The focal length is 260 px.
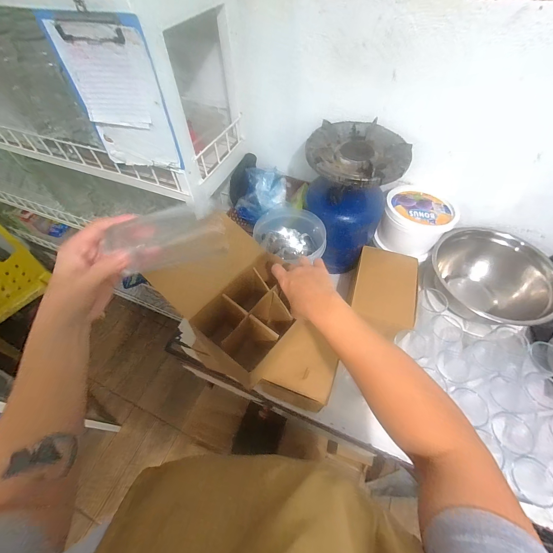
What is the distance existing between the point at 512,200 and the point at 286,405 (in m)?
0.782

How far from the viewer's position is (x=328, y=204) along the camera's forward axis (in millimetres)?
639

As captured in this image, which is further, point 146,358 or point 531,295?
point 146,358

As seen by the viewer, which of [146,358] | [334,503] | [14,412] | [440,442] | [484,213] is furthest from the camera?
[146,358]

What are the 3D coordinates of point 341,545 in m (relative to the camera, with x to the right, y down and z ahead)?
(0.049, 0.201, 0.199)

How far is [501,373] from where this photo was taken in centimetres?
61.8

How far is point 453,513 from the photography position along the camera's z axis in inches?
8.12

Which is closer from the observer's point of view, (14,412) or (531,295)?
(14,412)

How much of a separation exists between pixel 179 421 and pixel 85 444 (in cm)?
39.7

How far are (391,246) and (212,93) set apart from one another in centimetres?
64.5

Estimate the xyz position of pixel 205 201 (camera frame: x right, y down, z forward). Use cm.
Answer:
(-17.1, -18.1, 63.1)

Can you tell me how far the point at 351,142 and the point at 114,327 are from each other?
1.390m

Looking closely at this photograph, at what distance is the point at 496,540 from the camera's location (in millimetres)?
188

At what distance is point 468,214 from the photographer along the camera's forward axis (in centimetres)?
74.5

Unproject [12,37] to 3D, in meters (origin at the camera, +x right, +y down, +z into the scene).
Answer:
(-0.593, -0.536, 0.586)

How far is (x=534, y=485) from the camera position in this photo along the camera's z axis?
1.518 ft

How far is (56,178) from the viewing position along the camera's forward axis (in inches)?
37.79

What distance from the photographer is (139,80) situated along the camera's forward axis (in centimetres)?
39.6

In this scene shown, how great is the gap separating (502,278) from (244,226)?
0.704 meters

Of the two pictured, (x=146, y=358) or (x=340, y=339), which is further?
(x=146, y=358)

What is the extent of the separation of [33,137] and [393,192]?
93.9 cm

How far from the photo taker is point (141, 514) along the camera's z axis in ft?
0.702

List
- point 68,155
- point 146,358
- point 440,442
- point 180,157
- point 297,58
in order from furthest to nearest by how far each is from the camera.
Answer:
point 146,358 > point 68,155 > point 297,58 > point 180,157 > point 440,442
